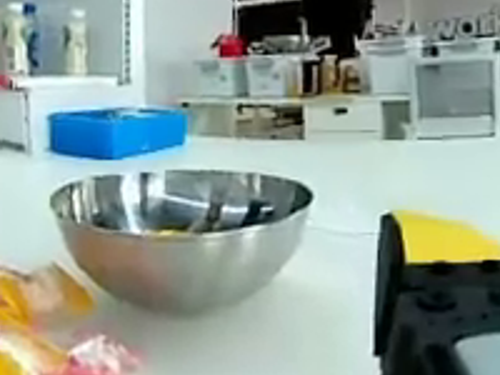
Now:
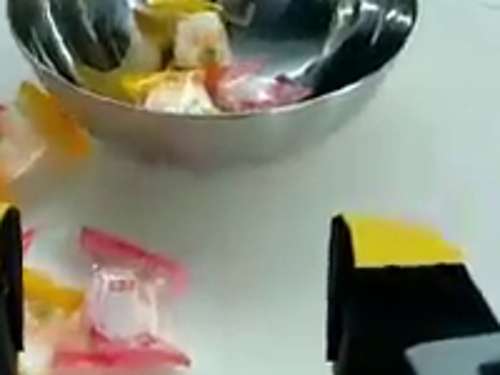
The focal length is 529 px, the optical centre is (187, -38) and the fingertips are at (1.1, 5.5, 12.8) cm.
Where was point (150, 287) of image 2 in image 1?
[118, 348]
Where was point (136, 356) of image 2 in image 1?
out of view
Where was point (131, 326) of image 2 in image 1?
[95, 361]
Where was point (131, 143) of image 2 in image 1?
[130, 292]
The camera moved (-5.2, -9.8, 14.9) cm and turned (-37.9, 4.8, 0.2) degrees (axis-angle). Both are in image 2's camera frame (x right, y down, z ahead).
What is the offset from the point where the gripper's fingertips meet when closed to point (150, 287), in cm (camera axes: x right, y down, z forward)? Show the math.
Match in image 1: (118, 348)
Lens distortion: too large to triangulate
Estimated depth: about 17.6 cm
Right of the camera: about -1.4 cm
Down from the camera: about 12.6 cm
From the fingertips = (right, down, depth) - fingertips = (-1.4, 12.6, 17.6) - (1.1, 5.5, 12.8) = (-2.5, 7.1, 4.8) cm
Would the fingertips close on that exact spot? no
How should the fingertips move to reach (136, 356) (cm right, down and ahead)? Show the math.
Match in image 1: out of view, so can't triangulate
Estimated depth: about 15.2 cm
Right of the camera: about -1.8 cm
Down from the camera: about 14.3 cm
From the fingertips = (right, down, depth) - fingertips = (-1.8, 14.3, 15.2) - (1.1, 5.5, 12.8) = (-2.9, 8.8, 2.4) cm
Would the fingertips close on that exact spot? no
